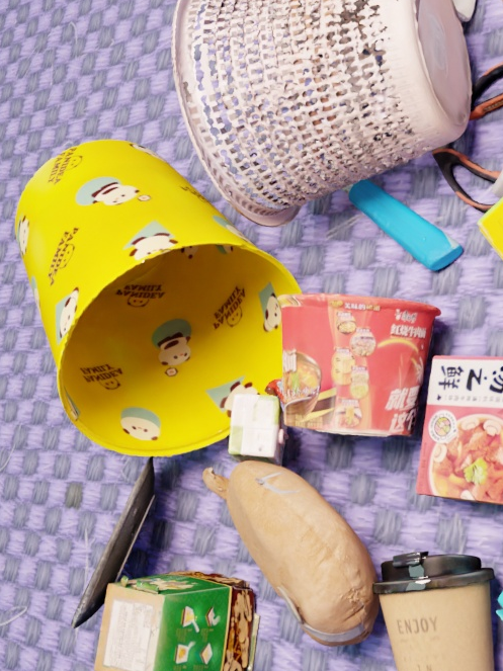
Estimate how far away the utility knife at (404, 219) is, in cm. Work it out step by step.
Opposite edges: (353, 184), (452, 263)
True size parallel to the image plane ≈ 11.6 cm
Size in pixels = sqrt((452 - 353)^2 + (263 - 184)^2) = 127 px
Focal length ≈ 930 px
Depth = focal length * true size / size in pixels = 930 * 11.6 / 127 = 84.9 cm
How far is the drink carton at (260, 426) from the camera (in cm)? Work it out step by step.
Opposite edges: (249, 390), (249, 459)
True size parallel to the image plane ≈ 6.2 cm
Size in pixels = 459 - 390 = 69 px
Depth = focal length * true size / size in pixels = 930 * 6.2 / 69 = 83.6 cm
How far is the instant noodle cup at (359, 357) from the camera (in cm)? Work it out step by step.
Opposite edges: (282, 365), (426, 365)
True size parallel to the image plane ≈ 12.0 cm
Size in pixels = 426 - 282 = 144 px
Depth = focal length * true size / size in pixels = 930 * 12.0 / 144 = 77.5 cm
